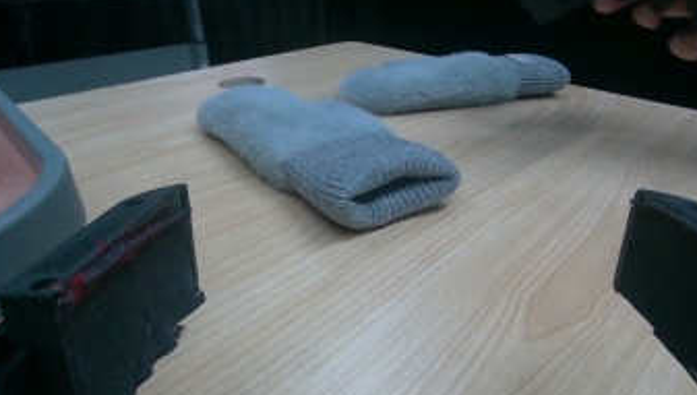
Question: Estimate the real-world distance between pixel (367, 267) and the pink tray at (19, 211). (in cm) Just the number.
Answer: 14.9

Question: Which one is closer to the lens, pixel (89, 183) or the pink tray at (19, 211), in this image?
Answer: pink tray at (19, 211)

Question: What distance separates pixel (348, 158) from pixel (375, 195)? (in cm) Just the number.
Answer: 2.4

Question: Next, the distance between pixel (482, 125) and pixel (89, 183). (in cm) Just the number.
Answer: 29.4

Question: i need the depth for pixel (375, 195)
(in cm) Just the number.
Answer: 23.5

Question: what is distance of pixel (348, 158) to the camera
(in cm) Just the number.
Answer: 23.7

